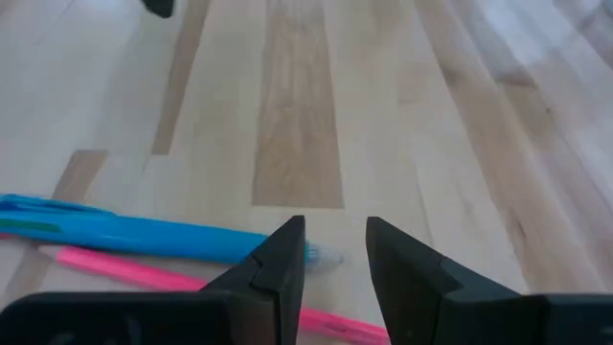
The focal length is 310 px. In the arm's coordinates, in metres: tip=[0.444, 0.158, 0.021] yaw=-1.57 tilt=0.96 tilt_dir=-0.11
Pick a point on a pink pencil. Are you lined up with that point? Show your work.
Pink pencil: at (320, 322)
Going straight down, the gripper lands at: (317, 261)
Offset right in the image ≈ 0.000 m
Offset up in the image ≈ -0.026 m
Image right, in the arm's axes = (cos(yaw), sin(yaw)) = (cos(-1.57), sin(-1.57)) = (0.001, -1.000)
Image up, in the arm's axes = (-sin(yaw), cos(yaw)) = (1.000, 0.001)
Move = offset right × image right + offset up × image up = 0.000 × (0.001, -1.000) + (-0.026) × (1.000, 0.001) = (-0.026, 0.000) m
Goal = tip + move = (0.444, 0.158) + (-0.026, 0.000) = (0.418, 0.158) m
Distance to move = √((-0.026)² + 0.000²) = 0.026 m
Lined up (within 0.02 m)? 0.026 ≥ 0.02, so no
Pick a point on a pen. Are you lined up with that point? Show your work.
Pen: at (60, 221)
Going straight down, the gripper lands at: (317, 261)
Offset right in the image ≈ -0.103 m
Offset up in the image ≈ 0.006 m
Image right, in the arm's axes = (cos(yaw), sin(yaw)) = (cos(-1.57), sin(-1.57)) = (0.001, -1.000)
Image up, in the arm's axes = (-sin(yaw), cos(yaw)) = (1.000, 0.001)
Move = offset right × image right + offset up × image up = -0.103 × (0.001, -1.000) + 0.006 × (1.000, 0.001) = (0.006, 0.103) m
Goal = tip + move = (0.444, 0.158) + (0.006, 0.103) = (0.450, 0.261) m
Distance to move = √(0.006² + 0.103²) = 0.103 m
Lined up (within 0.02 m)? 0.103 ≥ 0.02, so no
